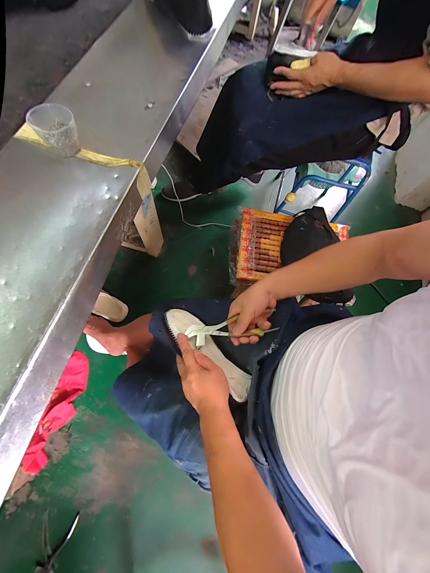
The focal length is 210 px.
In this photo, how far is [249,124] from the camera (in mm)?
669

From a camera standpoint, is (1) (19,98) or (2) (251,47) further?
(2) (251,47)

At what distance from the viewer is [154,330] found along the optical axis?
0.501 metres

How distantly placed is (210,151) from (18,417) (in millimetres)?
1026

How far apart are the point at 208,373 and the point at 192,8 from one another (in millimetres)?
776

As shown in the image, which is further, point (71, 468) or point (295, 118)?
point (71, 468)

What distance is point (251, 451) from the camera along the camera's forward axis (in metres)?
0.356

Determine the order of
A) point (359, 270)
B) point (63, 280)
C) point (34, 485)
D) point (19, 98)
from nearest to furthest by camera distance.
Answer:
point (63, 280), point (359, 270), point (19, 98), point (34, 485)

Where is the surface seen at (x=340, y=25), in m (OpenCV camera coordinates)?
(0.769, -1.600, 1.278)

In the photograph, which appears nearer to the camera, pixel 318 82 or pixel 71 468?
pixel 318 82

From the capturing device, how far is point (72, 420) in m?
0.803

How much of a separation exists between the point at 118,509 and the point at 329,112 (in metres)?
1.460

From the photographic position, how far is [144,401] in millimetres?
446

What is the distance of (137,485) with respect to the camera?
77.6 cm

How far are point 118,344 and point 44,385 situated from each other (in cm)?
47.1

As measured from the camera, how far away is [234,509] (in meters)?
0.267

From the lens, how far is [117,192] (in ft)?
1.157

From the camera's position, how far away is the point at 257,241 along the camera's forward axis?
2.042ft

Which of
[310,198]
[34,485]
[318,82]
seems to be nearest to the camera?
[318,82]

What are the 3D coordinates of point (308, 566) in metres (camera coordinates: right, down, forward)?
(0.138, 0.412, 0.307)

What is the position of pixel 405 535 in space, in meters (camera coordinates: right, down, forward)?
(0.129, 0.168, 0.141)

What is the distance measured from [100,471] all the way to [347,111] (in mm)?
1413

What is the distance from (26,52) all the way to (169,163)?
0.745m
